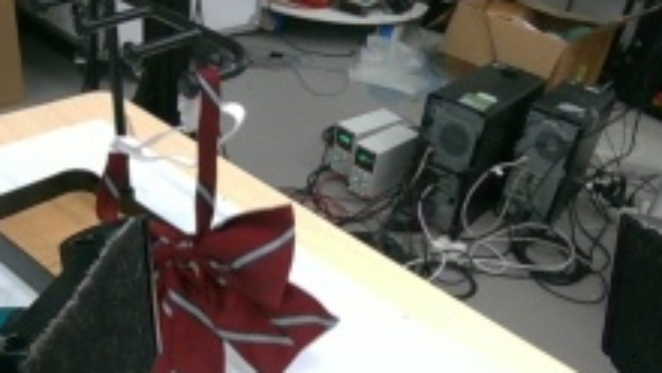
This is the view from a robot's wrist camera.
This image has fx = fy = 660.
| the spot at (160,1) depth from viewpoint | 1.45 metres. |
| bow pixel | (224,302) |
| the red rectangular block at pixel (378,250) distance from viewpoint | No red rectangular block in view. |
